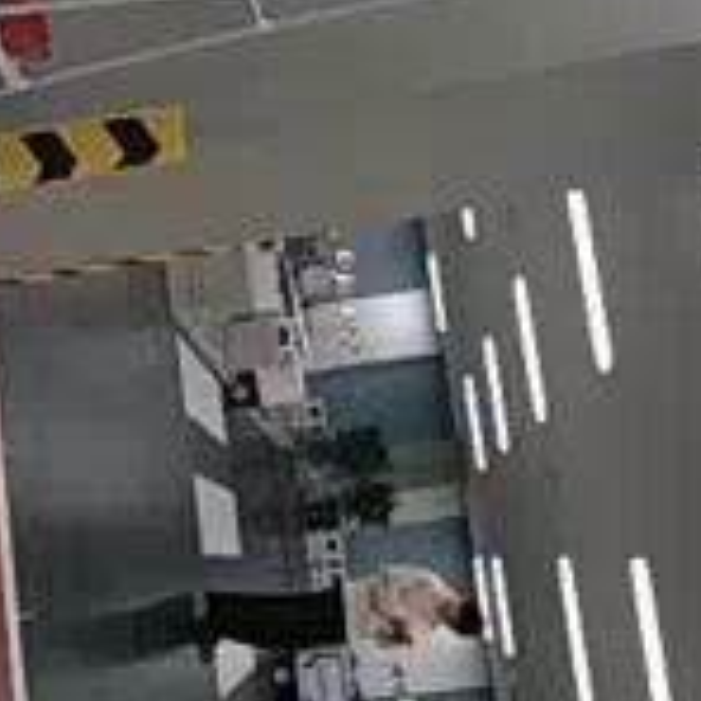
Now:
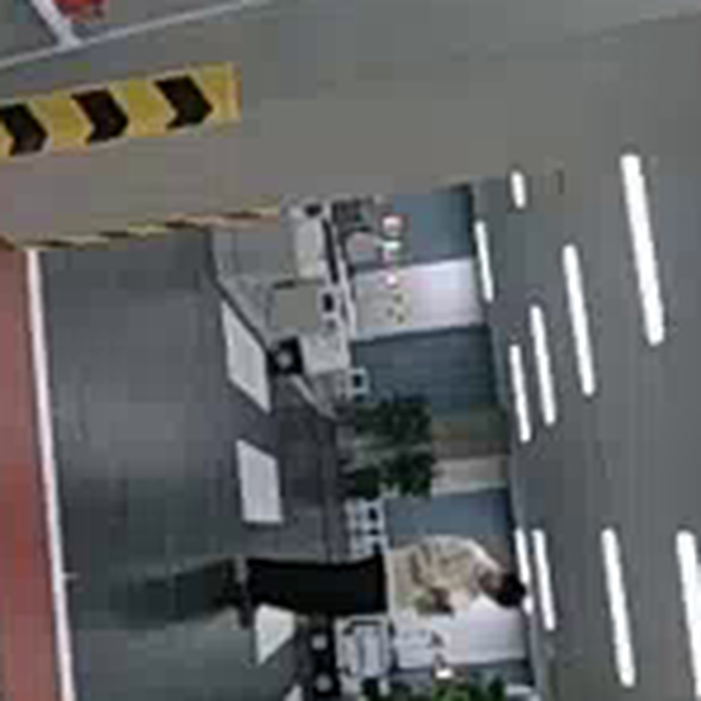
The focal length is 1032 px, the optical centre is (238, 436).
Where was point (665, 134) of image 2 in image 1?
[603, 171]
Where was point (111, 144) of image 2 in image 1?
[60, 184]
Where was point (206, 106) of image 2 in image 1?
[153, 146]
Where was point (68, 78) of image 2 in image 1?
[15, 119]
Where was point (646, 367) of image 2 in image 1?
[596, 395]
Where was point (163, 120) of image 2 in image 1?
[111, 160]
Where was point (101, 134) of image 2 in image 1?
[50, 174]
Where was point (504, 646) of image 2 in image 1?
[466, 675]
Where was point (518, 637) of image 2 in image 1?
[479, 665]
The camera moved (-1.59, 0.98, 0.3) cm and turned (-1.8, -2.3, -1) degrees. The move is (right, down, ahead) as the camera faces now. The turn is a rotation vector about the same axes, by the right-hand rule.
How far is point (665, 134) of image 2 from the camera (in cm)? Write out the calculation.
In image 1: (603, 171)
Lens distortion: small
Without the rotation = (603, 171) rotated by (1.8, 2.3, 1) degrees = (659, 139)
Parallax in x = 659 - 665 = -6 px, too small to triangulate
Depth by eye ≈ 267.8 cm
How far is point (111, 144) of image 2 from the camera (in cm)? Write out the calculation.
In image 1: (60, 184)
Lens distortion: small
Without the rotation = (60, 184) rotated by (1.8, 2.3, 1) degrees = (106, 148)
Parallax in x = 106 - 111 = -5 px, too small to triangulate
Depth by eye ≈ 238.6 cm
